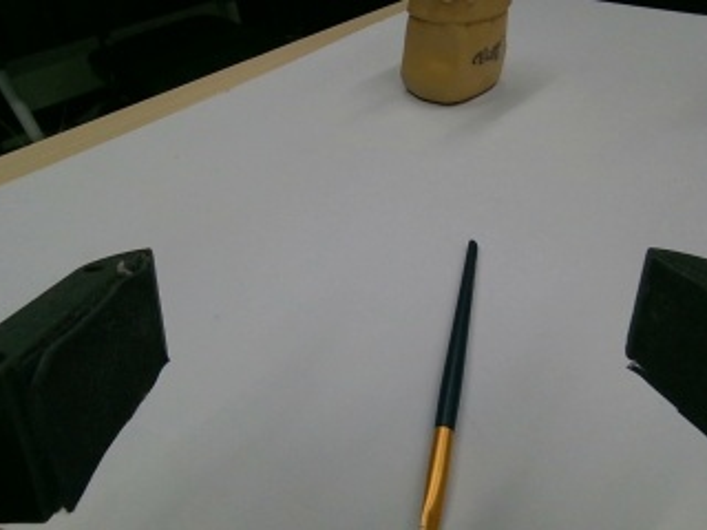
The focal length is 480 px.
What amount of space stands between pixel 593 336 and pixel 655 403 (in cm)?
3.4

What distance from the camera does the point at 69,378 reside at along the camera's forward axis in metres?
0.066

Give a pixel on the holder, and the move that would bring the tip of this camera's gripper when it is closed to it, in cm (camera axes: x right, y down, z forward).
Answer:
[456,51], offset (6.1, -15.9, 22.8)

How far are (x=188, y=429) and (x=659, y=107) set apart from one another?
374mm

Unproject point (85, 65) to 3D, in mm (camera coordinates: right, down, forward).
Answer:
(-775, -578, 1380)

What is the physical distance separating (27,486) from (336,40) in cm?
51.3

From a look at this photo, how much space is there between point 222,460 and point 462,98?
0.999 ft

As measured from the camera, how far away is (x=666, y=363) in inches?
3.28

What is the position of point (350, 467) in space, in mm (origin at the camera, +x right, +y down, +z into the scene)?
(-1, 71, 168)

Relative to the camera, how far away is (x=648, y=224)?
251mm

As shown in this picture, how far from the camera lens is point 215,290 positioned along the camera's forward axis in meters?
0.240

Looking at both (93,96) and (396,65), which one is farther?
(93,96)

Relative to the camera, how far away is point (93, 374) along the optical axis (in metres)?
0.071

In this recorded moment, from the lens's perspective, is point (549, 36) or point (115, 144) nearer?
point (115, 144)

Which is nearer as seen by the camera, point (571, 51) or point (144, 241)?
point (144, 241)

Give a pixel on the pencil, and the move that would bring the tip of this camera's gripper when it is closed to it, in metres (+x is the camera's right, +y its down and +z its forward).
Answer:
(454,365), offset (0.028, 0.034, 0.079)

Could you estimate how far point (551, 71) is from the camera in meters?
0.403

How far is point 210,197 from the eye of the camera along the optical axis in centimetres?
30.3

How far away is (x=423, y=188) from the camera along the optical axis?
0.291 m
